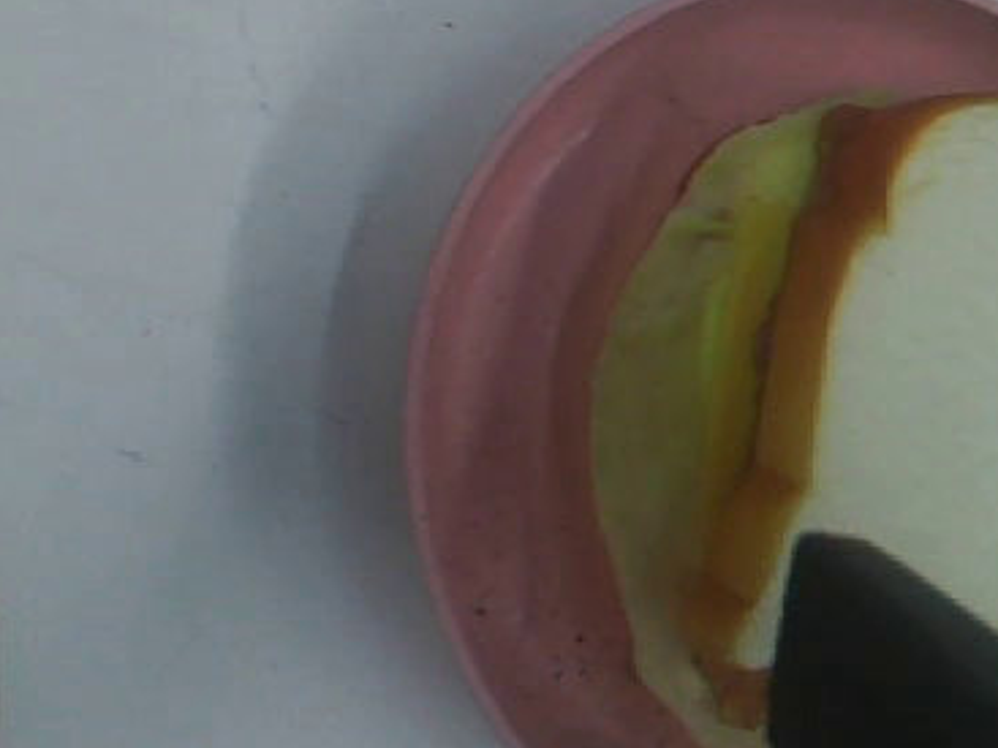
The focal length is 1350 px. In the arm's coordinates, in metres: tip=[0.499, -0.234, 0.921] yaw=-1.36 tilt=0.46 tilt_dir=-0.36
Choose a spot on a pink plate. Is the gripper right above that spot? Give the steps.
Pink plate: at (588, 167)
Where the gripper would land: (152, 444)
Error right in the picture ≈ 0.096 m
Error up in the picture ≈ 0.061 m
Picture right, in the arm's axes = (cos(yaw), sin(yaw)) = (cos(-1.36), sin(-1.36)) = (0.209, -0.978)
Picture up, in the arm's axes = (-sin(yaw), cos(yaw)) = (0.978, 0.209)
Move = error right × picture right + error up × picture up = 0.096 × (0.209, -0.978) + 0.061 × (0.978, 0.209) = (0.080, -0.081) m
Goal = tip + move = (0.499, -0.234) + (0.080, -0.081) = (0.579, -0.315) m
Distance to move = √(0.080² + (-0.081)²) = 0.114 m
Lined up (within 0.02 m)? 0.114 ≥ 0.02, so no
